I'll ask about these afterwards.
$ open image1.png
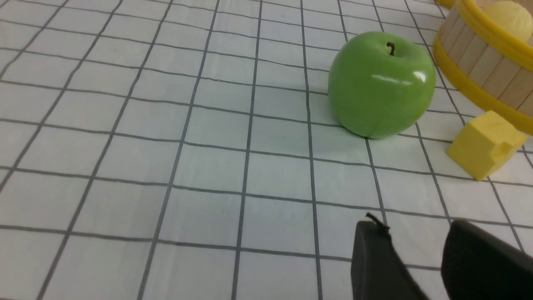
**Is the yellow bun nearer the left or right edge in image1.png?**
right

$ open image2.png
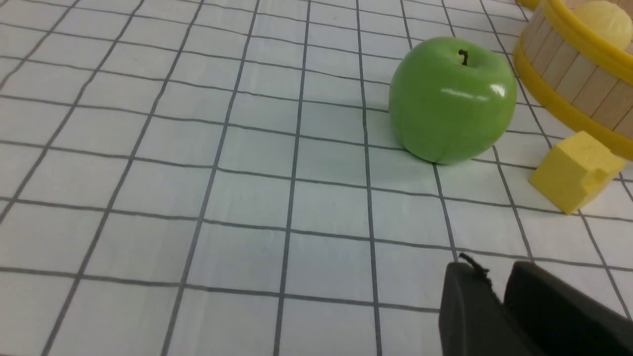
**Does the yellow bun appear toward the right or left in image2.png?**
right

